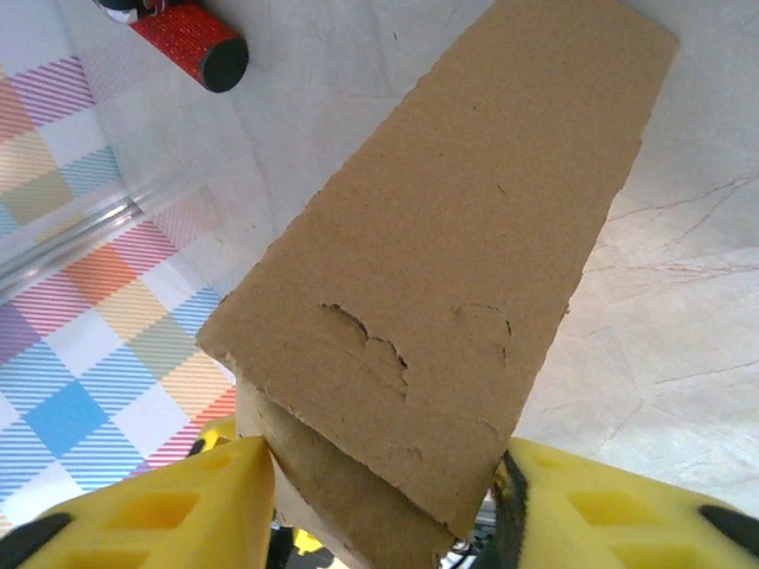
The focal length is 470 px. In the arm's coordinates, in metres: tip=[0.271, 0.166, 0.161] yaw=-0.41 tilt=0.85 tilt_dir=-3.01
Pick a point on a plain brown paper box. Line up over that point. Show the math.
Plain brown paper box: at (386, 337)
Going straight down, the gripper lands at: (675, 148)
Gap right in the image ≈ -0.010 m
Gap up in the image ≈ 0.022 m (measured in the arm's xy plane; from this camera angle, the point appears below the landing spot)
Image right, in the arm's axes = (cos(yaw), sin(yaw)) = (cos(-0.41), sin(-0.41)) = (0.917, -0.399)
Image up, in the arm's axes = (-sin(yaw), cos(yaw)) = (0.399, 0.917)
Move = gap right × image right + gap up × image up = -0.010 × (0.917, -0.399) + 0.022 × (0.399, 0.917) = (0.000, 0.024) m
Target = tip + move = (0.271, 0.166) + (0.000, 0.024) = (0.271, 0.190) m
Distance to move = √(0.000² + 0.024²) = 0.024 m
Already lined up (within 0.02 m)? 0.024 ≥ 0.02, so no
